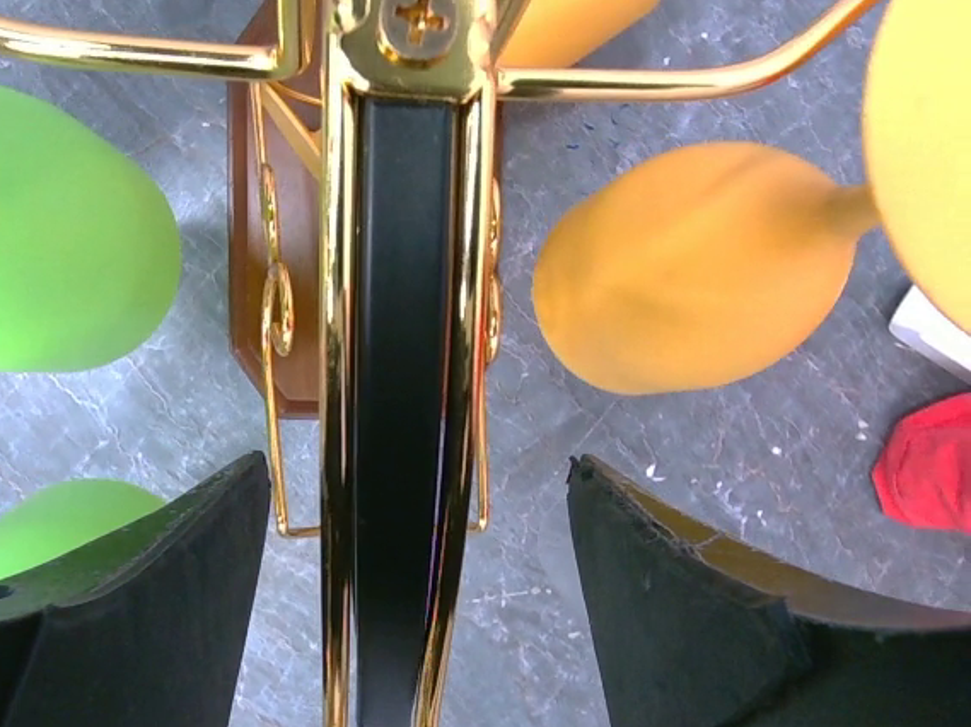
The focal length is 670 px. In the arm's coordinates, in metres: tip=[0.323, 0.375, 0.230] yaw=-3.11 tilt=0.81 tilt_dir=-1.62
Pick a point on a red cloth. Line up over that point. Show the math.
Red cloth: pixel (924, 468)
Going straight down, the gripper lands at: (416, 476)
Offset right in the picture: about 0.281 m
Offset up in the picture: about -0.035 m
Picture right, in the arm's axes = (cos(yaw), sin(yaw)) = (cos(-3.11), sin(-3.11)) = (-1.000, -0.032)
Picture up, in the arm's axes = (-sin(yaw), cos(yaw)) = (0.032, -1.000)
Move = offset right * picture right + offset up * picture up = 0.281 * (-1.000, -0.032) + (-0.035) * (0.032, -1.000) = (-0.282, 0.026) m
Target = tip + move = (0.323, 0.375) + (-0.282, 0.026) = (0.041, 0.401) m
Distance to move = sqrt((-0.282)^2 + 0.026^2) = 0.283 m
Lined up before moving (within 0.02 m)? 0.283 >= 0.02, so no
